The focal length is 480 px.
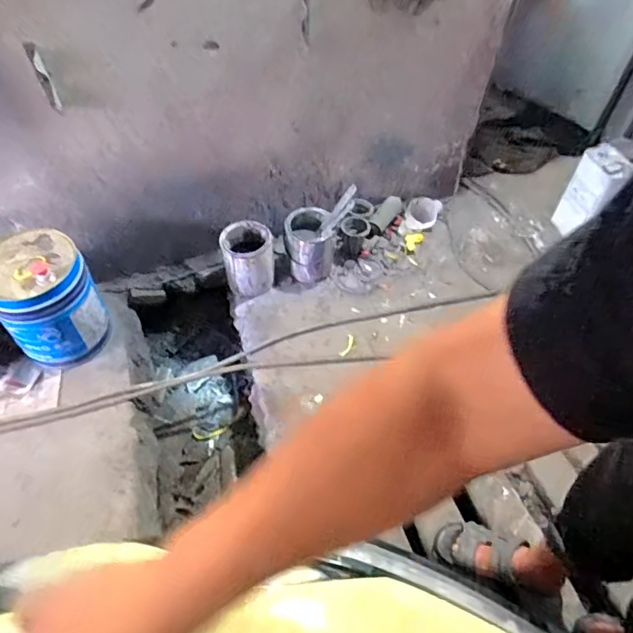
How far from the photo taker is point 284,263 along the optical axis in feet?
5.42

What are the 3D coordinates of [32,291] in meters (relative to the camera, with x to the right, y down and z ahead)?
(-0.744, -0.068, 1.215)

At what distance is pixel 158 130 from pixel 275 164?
41.0 centimetres

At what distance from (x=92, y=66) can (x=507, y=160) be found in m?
1.83

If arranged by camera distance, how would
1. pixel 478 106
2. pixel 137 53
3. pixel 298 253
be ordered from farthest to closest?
1. pixel 478 106
2. pixel 298 253
3. pixel 137 53

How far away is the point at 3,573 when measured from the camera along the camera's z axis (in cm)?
45.1

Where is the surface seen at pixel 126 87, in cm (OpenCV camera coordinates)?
(-49.6, -59.9, 119.1)

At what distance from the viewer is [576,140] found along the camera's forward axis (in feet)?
7.89

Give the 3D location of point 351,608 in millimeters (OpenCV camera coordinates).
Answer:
(28, 241, 417)

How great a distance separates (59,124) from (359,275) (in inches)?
41.33

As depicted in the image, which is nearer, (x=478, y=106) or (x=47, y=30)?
(x=47, y=30)

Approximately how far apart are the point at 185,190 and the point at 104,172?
25.5 cm

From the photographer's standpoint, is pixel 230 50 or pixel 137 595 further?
pixel 230 50

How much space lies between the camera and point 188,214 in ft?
5.24

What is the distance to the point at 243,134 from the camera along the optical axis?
4.789ft

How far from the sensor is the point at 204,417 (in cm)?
162.5

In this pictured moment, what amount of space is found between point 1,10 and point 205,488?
1350mm

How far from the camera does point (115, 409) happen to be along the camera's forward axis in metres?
1.40

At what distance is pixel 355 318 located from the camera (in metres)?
1.59

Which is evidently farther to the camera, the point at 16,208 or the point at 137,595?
the point at 16,208

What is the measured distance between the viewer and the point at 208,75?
1272 millimetres

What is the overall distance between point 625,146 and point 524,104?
517 mm

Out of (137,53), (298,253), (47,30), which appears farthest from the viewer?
(298,253)
